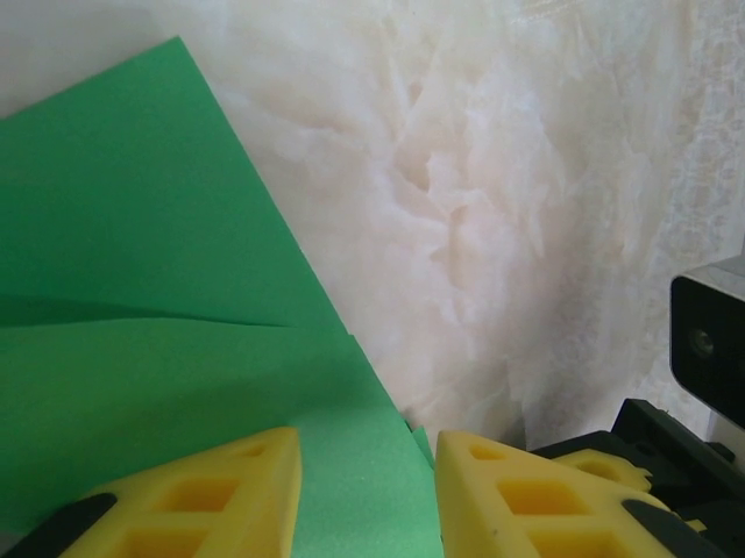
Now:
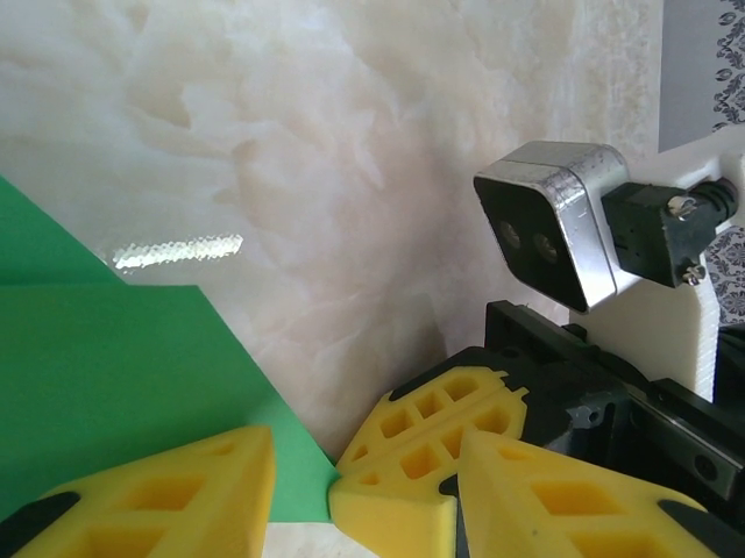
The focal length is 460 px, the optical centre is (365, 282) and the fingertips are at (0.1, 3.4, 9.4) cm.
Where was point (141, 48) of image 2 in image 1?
[411, 119]
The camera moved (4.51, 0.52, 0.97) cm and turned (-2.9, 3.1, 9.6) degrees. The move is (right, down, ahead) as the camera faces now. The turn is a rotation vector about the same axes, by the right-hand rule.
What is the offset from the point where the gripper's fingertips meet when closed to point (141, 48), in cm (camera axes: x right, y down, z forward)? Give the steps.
In image 1: (411, 119)
Lens distortion: small
Corrected for the turn = (411, 119) rotated by (2.9, -3.1, -9.6) degrees = (357, 89)
Disparity in x = 357 − 141 = 216 px
Pixels from centre = 357 − 365 = -8 px
Depth = (focal length × move right − pixels from centre × move ahead) ÷ disparity = (460 × 4.51 − (-8) × 0.97) ÷ 216 = (2074.6 − (-7.76)) ÷ 216 = 2082.36 ÷ 216 = 9.6 cm
Right of the camera = (x − centre x) × depth ÷ focal length = (141 − 365) × 9.6 ÷ 460 = -4.7 cm
Down from the camera = (y − centre y) × depth ÷ focal length = (48 − 282) × 9.6 ÷ 460 = -4.9 cm
Offset = (right, down, depth) − fingertips = (-4.7, -4.9, 9.6) − (0.1, 3.4, 9.4) = (-4.8, -8.3, 0.2) cm
If I closed now, would that point be between the fingertips? no
